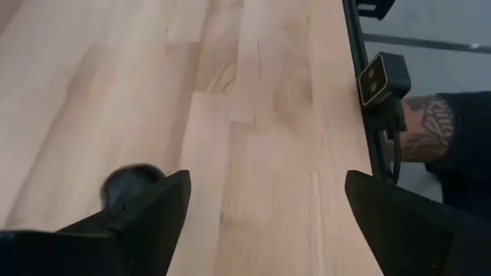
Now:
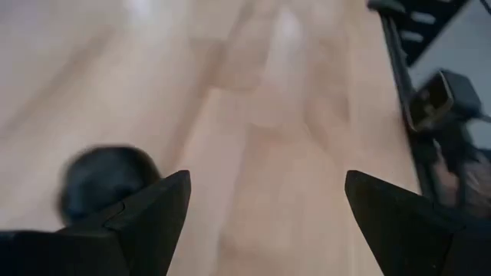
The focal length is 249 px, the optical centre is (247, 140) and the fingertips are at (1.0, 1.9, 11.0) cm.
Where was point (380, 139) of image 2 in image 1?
[338, 115]
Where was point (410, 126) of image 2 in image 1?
[362, 100]
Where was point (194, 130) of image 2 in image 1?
[186, 133]
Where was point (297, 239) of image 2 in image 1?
[278, 208]
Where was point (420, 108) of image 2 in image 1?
[367, 85]
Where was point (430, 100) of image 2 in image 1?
[374, 79]
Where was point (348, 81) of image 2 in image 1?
[311, 63]
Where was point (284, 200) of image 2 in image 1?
[266, 179]
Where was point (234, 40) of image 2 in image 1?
[205, 40]
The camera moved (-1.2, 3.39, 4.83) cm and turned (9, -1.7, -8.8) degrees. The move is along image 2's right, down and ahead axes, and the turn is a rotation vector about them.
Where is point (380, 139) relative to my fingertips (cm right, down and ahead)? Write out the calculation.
Same point in image 1: (338, 115)
Lens distortion: small
Corrected for the turn = (338, 115) rotated by (-9, 1.7, 8.8) degrees = (346, 169)
Disparity in x = 346 − 380 = -34 px
Pixels from centre = 346 − 247 = 99 px
Depth = (focal length × move right − pixels from centre × move ahead) ÷ disparity = (249 × (-1.2) − 99 × 4.83) ÷ (-34) = (-298.8 − 478.17) ÷ (-34) = -776.97 ÷ (-34) = 22.9 cm
Right of the camera = (x − centre x) × depth ÷ focal length = (380 − 247) × 22.9 ÷ 249 = 12.2 cm
Down from the camera = (y − centre y) × depth ÷ focal length = (139 − 140) × 22.9 ÷ 249 = -0.1 cm
From the fingertips = (right, down, depth) − fingertips = (12.2, -0.1, 22.9) − (1.0, 1.9, 11.0) = (11.2, -2.0, 11.9) cm
If I closed now, would that point be between the fingertips? no
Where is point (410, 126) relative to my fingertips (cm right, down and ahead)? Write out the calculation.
Same point in image 1: (362, 100)
Lens distortion: small
Corrected for the turn = (362, 100) rotated by (-9, 1.7, 8.8) degrees = (372, 158)
Disparity in x = 372 − 410 = -38 px
Pixels from centre = 372 − 247 = 125 px
Depth = (focal length × move right − pixels from centre × move ahead) ÷ disparity = (249 × (-1.2) − 125 × 4.83) ÷ (-38) = (-298.8 − 603.75) ÷ (-38) = -902.55 ÷ (-38) = 23.8 cm
Right of the camera ≈ 15.8 cm
Down from the camera ≈ -1.4 cm
From the fingertips = (right, down, depth) − fingertips = (15.8, -1.4, 23.8) − (1.0, 1.9, 11.0) = (14.8, -3.3, 12.8) cm
If I closed now, would that point be between the fingertips? no
